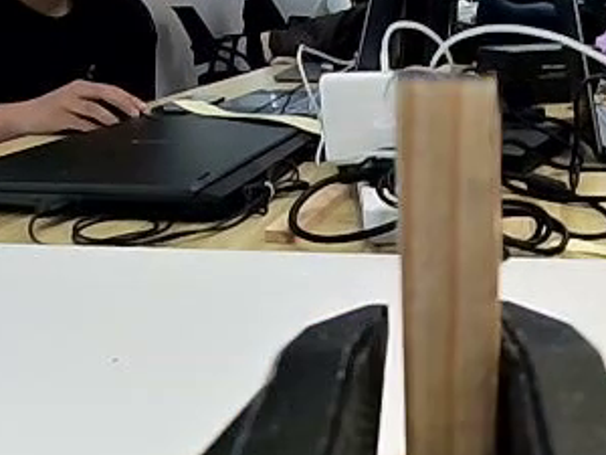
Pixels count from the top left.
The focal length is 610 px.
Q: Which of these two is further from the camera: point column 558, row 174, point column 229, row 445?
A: point column 558, row 174
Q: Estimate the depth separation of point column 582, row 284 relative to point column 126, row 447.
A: 9.2 centimeters
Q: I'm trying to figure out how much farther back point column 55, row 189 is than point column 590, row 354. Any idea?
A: 47.6 centimeters
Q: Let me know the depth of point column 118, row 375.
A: 29.2 centimeters
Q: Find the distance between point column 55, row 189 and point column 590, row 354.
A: 52.9 centimeters
